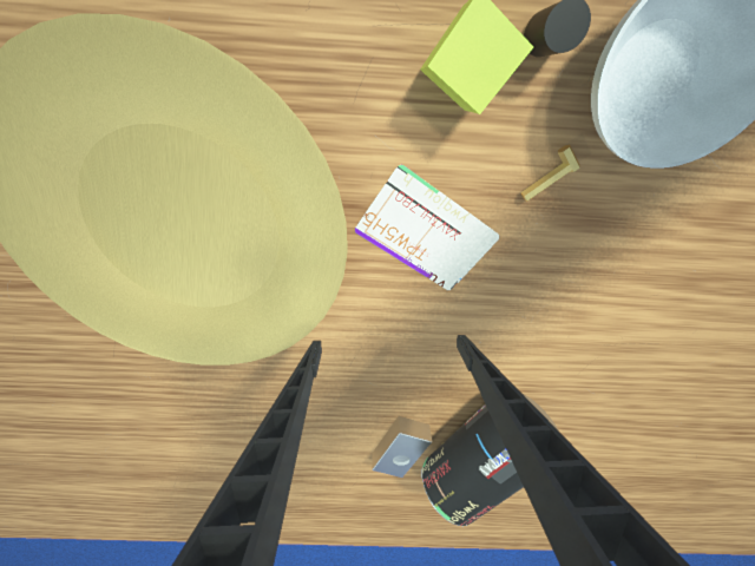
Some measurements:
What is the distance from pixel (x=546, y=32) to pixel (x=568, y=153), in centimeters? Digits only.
7
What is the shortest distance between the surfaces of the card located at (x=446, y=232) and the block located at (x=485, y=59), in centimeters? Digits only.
4
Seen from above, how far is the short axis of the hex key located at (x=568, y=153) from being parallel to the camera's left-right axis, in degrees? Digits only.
50
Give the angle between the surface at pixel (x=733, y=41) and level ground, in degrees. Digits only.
48
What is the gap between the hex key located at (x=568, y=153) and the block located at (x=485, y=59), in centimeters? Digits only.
6
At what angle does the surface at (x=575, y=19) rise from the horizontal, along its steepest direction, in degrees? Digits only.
0
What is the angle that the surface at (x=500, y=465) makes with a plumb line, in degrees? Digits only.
55
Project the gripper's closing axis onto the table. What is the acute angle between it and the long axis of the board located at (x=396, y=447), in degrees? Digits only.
66
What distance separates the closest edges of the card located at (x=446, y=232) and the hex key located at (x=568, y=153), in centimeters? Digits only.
3
